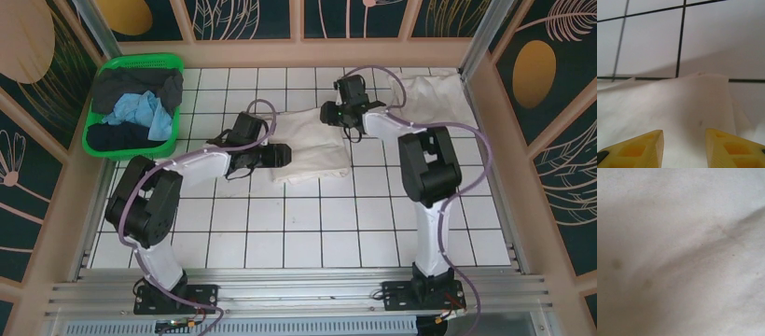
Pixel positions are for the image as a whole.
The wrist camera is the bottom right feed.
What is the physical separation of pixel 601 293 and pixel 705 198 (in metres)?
0.101

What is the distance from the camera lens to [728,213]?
0.179 m

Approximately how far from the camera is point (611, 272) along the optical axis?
0.126m

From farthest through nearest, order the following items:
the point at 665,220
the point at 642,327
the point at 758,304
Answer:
the point at 758,304
the point at 665,220
the point at 642,327

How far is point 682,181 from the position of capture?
0.515 ft

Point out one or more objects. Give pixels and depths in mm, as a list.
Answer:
- shirt (662, 248): 142 mm

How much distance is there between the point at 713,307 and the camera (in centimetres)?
15.1

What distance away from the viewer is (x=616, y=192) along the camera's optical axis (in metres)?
0.132

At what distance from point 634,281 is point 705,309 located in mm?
52

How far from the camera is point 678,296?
14.0cm

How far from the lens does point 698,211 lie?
0.538ft

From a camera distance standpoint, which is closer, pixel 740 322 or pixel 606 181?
pixel 606 181

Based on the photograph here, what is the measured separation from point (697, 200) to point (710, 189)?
1.6cm

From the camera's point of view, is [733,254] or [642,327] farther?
[733,254]

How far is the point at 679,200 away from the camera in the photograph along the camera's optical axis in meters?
0.155

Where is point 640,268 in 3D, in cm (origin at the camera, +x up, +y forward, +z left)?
(-1.0, 13.3, 2.4)

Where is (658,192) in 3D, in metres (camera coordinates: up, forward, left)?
(0.038, 0.146, 0.015)
